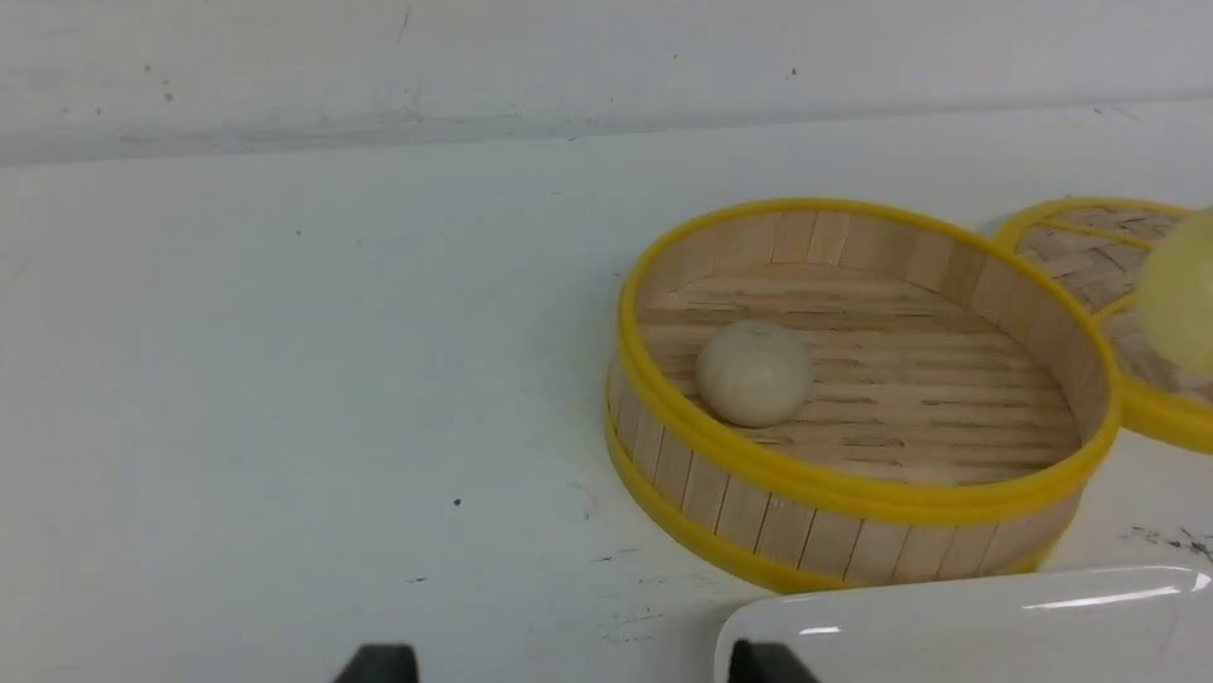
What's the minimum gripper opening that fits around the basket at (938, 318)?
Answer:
224 mm.
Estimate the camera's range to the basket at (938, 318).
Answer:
596 mm.
